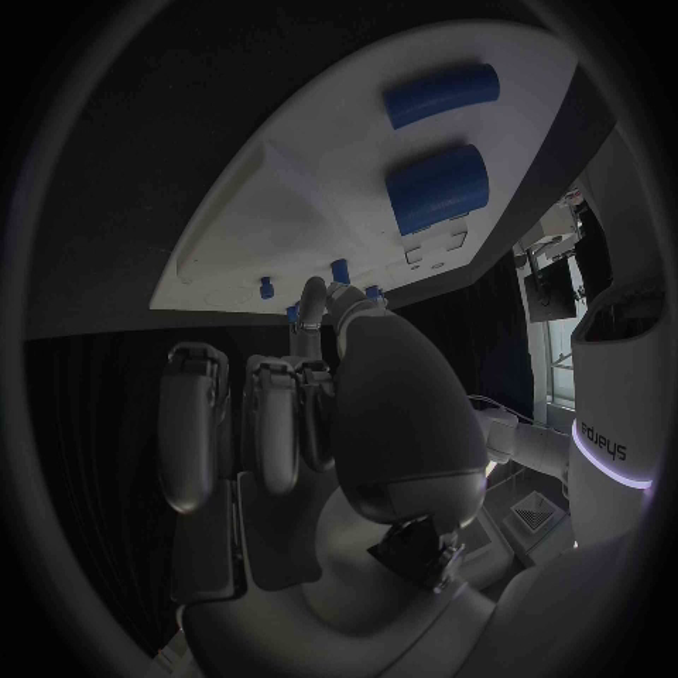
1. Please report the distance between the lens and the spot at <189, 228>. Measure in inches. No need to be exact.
4 inches.
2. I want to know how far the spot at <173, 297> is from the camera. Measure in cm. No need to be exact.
Estimated at 16 centimeters.
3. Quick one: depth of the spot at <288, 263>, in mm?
The spot at <288, 263> sits about 157 millimeters away.
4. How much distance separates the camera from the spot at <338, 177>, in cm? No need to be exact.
10 centimeters from the camera.
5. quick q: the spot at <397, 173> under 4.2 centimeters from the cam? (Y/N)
N.
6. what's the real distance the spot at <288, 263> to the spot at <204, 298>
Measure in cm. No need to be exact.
Looks like 13 centimeters.
